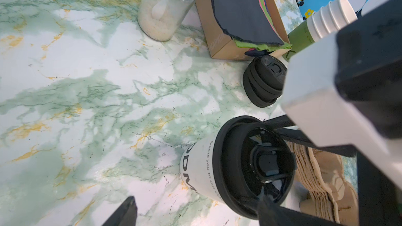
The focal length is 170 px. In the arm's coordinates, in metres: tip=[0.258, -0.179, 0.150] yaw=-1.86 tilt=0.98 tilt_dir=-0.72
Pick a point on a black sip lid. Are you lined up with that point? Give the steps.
Black sip lid: at (257, 165)
Where the gripper would land if lowered vertically: (131, 193)
Gap right in the image ≈ 0.073 m
Gap up in the image ≈ 0.022 m
Image right, in the arm's axes = (cos(yaw), sin(yaw)) = (cos(-1.86), sin(-1.86)) = (-0.285, -0.958)
Image up, in the arm's axes = (-sin(yaw), cos(yaw)) = (0.958, -0.285)
Move = gap right × image right + gap up × image up = 0.073 × (-0.285, -0.958) + 0.022 × (0.958, -0.285) = (0.000, -0.076) m
Target = tip + move = (0.258, -0.179) + (0.000, -0.076) = (0.258, -0.255) m
Length of the move = √(0.000² + (-0.076)²) = 0.076 m
Lined up (within 0.02 m)? 0.076 ≥ 0.02, so no
